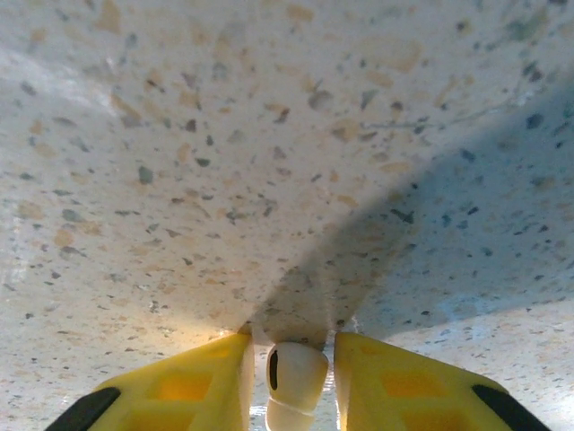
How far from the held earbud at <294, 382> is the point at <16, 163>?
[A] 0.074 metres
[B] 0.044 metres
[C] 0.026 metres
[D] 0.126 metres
[A] 0.074 metres
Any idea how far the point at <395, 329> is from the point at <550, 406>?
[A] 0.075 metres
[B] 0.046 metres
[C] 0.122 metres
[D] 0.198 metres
[C] 0.122 metres
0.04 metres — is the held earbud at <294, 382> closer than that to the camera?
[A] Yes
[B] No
[B] No
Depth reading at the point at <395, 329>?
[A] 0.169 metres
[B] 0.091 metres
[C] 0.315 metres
[B] 0.091 metres
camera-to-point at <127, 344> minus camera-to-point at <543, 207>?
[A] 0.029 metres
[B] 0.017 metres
[A] 0.029 metres
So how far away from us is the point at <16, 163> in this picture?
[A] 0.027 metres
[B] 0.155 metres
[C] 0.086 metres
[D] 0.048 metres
[D] 0.048 metres
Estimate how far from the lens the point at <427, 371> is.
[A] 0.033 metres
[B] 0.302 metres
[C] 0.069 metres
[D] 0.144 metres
[C] 0.069 metres
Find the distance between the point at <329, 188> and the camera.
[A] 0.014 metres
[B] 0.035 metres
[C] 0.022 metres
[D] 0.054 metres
[D] 0.054 metres
